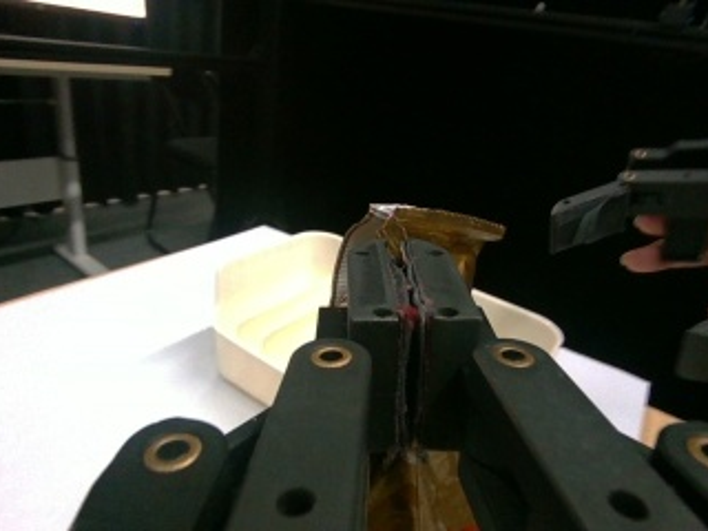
[INFO] pixel x=377, y=279-to-pixel x=100, y=175 depth gap: 213 cm.
[INFO] measured depth of pixel x=40, y=253: 180 cm.
[INFO] point-to-point distance pixel x=100, y=175–pixel x=96, y=160: 8 cm.
[INFO] viewer distance to pixel x=142, y=222: 216 cm.
[INFO] distance camera to pixel x=198, y=129: 246 cm.
